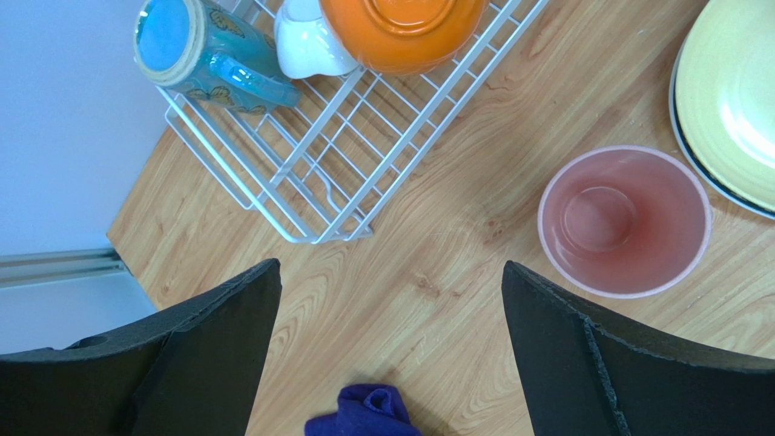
> Does moving the cream-yellow plate at pixel (725, 79) to the image centre require increasing its x-coordinate?
no
> Compared with the left side of the image, does the right side show less or more of the cream-yellow plate at pixel (725, 79)?
more
> Turn this picture through a half turn: is the pink tumbler at pixel (625, 217) then on the right or left of it?
left
> If the right half of the photo were blacked out, could you still see the pink tumbler at pixel (625, 217)?
no
